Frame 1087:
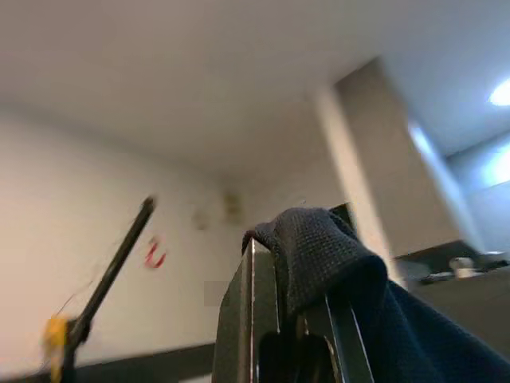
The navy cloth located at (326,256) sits seventy-three millimetres from the camera.
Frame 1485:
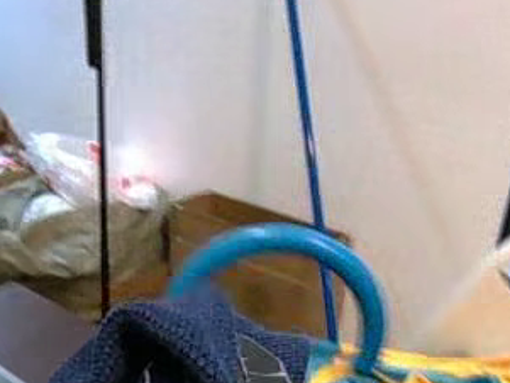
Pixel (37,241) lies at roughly one thousand five hundred sixty-two millimetres from the camera.
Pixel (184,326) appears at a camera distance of ninety-six millimetres.
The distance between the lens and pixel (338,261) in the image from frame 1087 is seventy-one millimetres.
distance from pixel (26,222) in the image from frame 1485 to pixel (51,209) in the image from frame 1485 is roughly seventy-five millimetres
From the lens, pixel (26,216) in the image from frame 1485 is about one thousand six hundred thirty-three millimetres away.
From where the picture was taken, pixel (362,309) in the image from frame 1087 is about seventy-six millimetres away.
